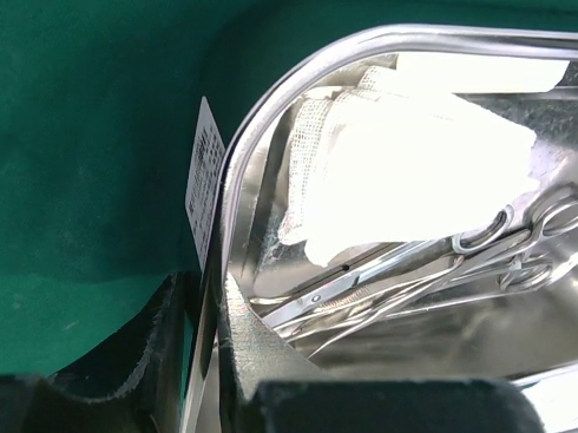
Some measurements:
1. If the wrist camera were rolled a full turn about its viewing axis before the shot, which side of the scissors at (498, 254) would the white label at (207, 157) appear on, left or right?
Left
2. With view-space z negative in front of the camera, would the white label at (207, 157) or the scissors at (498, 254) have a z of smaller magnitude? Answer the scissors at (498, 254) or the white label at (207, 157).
The white label
